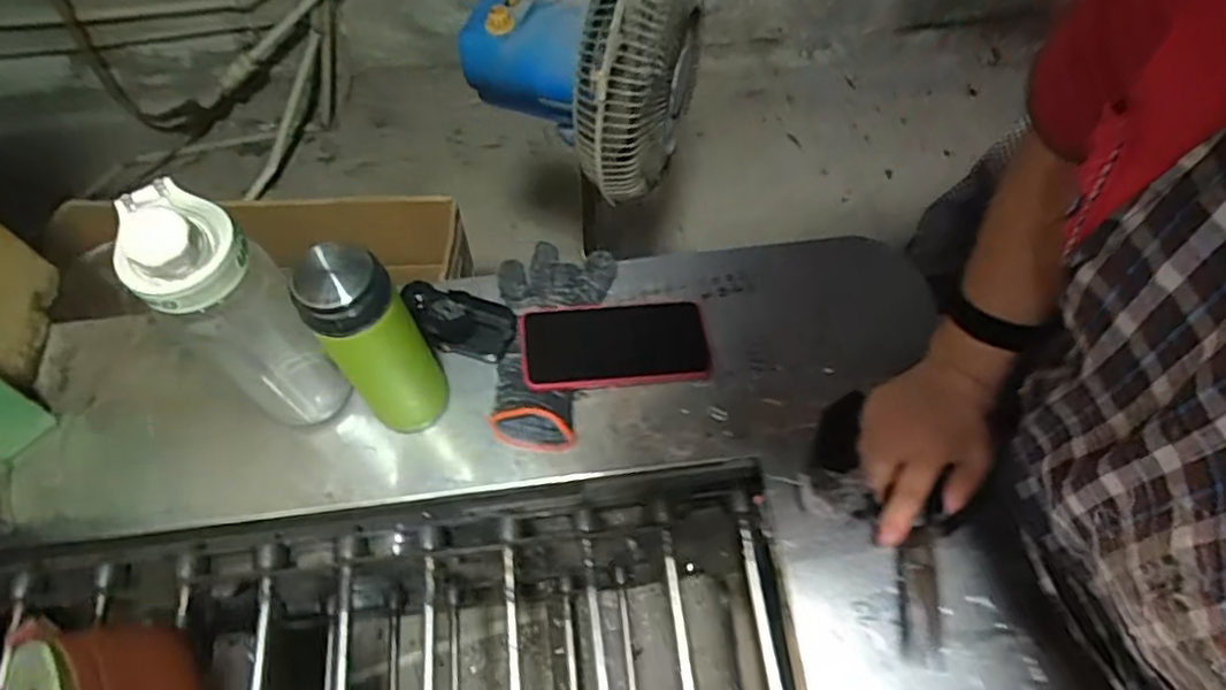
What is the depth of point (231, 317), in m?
0.48
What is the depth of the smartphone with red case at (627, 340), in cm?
63.6
